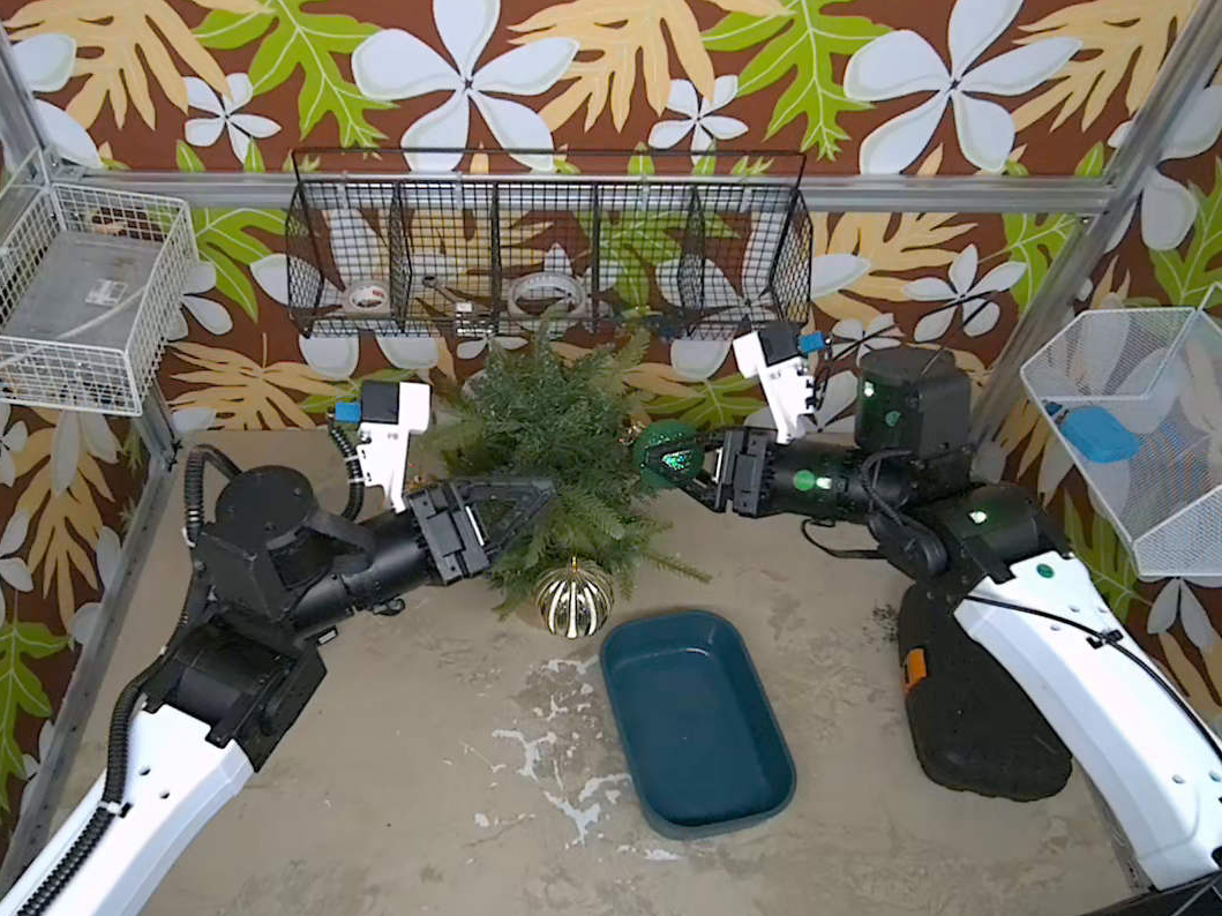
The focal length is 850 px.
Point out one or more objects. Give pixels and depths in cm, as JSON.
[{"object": "gold ribbed ornament", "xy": [574, 601], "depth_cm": 75.4}, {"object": "small green christmas tree", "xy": [545, 393], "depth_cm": 79.4}, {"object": "white mesh basket", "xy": [1211, 459], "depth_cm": 83.1}, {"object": "blue object in mesh basket", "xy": [1102, 435], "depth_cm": 87.7}, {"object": "black wire basket", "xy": [501, 241], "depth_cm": 99.0}, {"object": "white wire basket", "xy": [61, 290], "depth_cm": 87.6}]
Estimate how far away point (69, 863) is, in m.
0.424
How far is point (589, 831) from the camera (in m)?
0.882
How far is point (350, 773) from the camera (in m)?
0.917
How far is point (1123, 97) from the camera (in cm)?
89.0
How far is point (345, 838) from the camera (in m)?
0.879
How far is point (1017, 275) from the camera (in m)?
1.060
